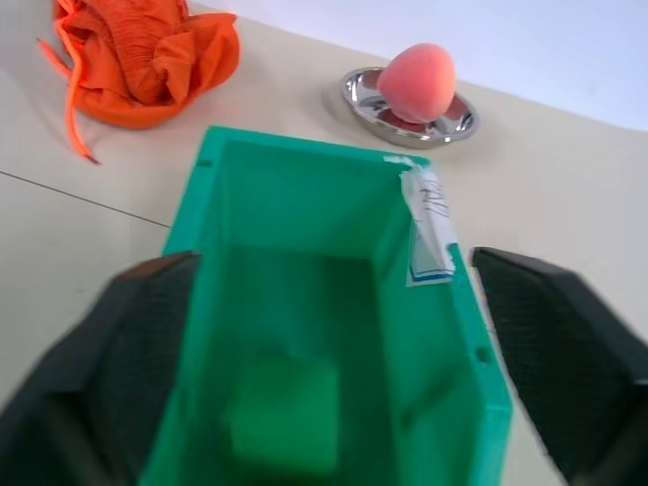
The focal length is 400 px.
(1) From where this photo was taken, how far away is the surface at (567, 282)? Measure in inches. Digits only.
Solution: 2.9
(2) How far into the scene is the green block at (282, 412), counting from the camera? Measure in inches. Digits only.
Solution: 6.8
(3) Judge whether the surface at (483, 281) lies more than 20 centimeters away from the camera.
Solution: No
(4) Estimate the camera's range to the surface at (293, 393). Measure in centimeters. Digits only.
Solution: 17.9
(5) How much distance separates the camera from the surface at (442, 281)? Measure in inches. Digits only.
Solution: 7.0
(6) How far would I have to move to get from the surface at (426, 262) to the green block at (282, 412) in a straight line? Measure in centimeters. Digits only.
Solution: 9.4
